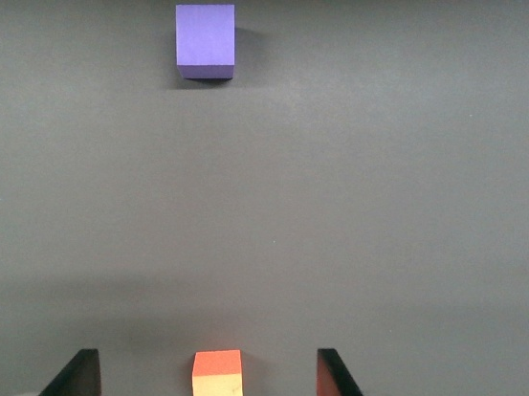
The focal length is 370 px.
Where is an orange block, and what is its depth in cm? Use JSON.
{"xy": [218, 387], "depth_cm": 45.2}
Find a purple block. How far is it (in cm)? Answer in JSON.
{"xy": [205, 40], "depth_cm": 38.7}
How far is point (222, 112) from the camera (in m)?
0.455
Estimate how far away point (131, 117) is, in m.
0.455
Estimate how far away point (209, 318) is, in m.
0.498
